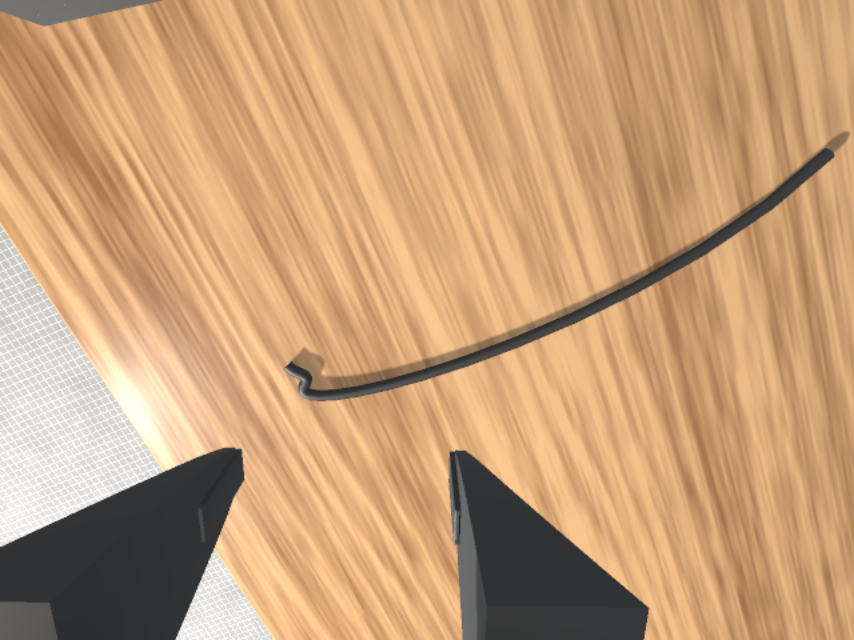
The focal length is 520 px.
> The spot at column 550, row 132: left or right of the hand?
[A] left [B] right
B
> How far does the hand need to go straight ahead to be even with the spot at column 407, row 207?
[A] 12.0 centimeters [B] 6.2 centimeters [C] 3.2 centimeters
A
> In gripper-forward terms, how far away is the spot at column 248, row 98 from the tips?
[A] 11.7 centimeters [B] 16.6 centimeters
A
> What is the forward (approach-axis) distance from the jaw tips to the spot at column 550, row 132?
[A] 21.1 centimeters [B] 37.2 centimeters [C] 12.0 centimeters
C
